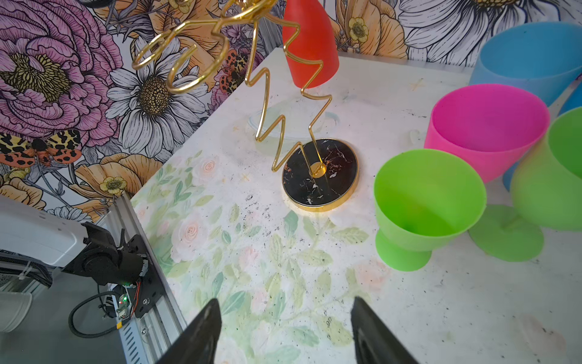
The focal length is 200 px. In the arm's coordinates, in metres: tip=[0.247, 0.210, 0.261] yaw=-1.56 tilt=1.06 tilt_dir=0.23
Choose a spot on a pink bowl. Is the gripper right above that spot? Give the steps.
Pink bowl: pixel (488, 120)
Spot straight below the gripper: (345, 321)
Gap right in the image ≈ 0.196 m
Gap up in the image ≈ 0.172 m
Image right, in the arm's axes = (cos(yaw), sin(yaw)) = (cos(-1.56), sin(-1.56)) = (0.011, -1.000)
Image up, in the arm's axes = (-sin(yaw), cos(yaw)) = (1.000, 0.011)
Move = gap right · image right + gap up · image up = 0.196 · (0.011, -1.000) + 0.172 · (1.000, 0.011) = (0.174, -0.194) m
New position = tip + move = (0.247, 0.210) + (0.174, -0.194) = (0.421, 0.016) m
Length of the move = √(0.174² + (-0.194)²) = 0.261 m
Lined up (within 0.02 m)? 0.261 ≥ 0.02, so no
